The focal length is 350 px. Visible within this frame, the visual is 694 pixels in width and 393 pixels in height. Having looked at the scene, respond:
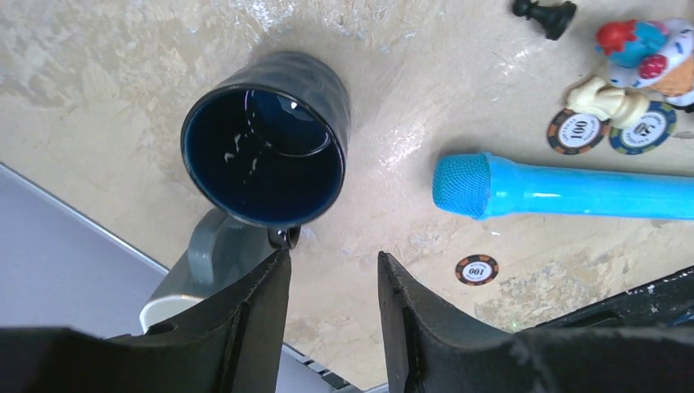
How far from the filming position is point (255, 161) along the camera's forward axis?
0.809 feet

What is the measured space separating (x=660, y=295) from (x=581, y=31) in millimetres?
278

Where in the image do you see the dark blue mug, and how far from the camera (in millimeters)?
(266, 155), 261 millimeters

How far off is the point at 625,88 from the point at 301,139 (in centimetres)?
22.2

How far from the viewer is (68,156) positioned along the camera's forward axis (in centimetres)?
30.1

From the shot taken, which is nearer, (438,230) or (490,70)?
(490,70)

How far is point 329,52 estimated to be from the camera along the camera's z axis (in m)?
0.235

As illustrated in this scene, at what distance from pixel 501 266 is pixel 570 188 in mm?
116

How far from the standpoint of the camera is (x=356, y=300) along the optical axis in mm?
380

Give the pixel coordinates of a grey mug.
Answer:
(217, 254)

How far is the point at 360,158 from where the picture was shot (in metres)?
0.279

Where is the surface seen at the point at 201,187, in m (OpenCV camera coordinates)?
(-0.086, -0.007, 0.201)

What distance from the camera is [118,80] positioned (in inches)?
10.14

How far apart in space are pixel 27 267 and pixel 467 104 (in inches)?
16.66

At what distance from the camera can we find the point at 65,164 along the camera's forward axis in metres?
0.307

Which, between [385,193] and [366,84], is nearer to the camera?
[366,84]

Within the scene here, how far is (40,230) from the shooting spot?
34.6cm

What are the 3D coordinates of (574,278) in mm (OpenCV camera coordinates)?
(214, 76, 335)

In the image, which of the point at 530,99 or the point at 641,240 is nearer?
the point at 530,99
